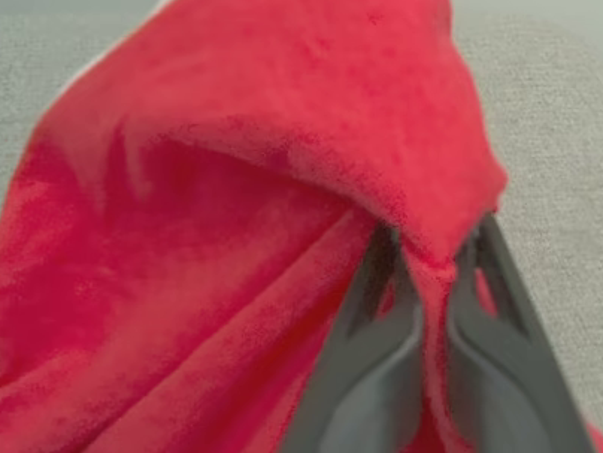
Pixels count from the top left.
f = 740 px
Comparing pixel (532, 56) and pixel (572, 284), the smaller distance from the camera belongs to pixel (572, 284).
Pixel (538, 238) has a depth from the camera of 27.4 centimetres.
Relative to the camera, pixel (42, 76) sits at a depth of 30.5 centimetres.
Pixel (78, 226) appears at a camera distance of 15.6 centimetres.
